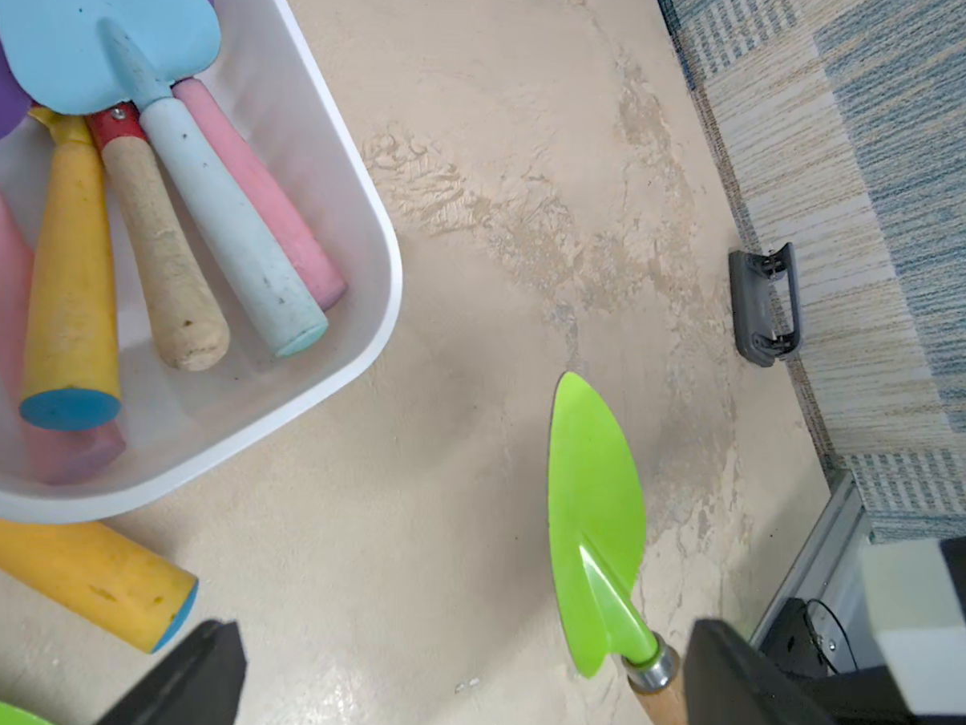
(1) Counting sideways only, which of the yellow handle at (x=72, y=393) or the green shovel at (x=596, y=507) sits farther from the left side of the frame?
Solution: The green shovel.
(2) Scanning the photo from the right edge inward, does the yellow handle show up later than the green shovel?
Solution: Yes.
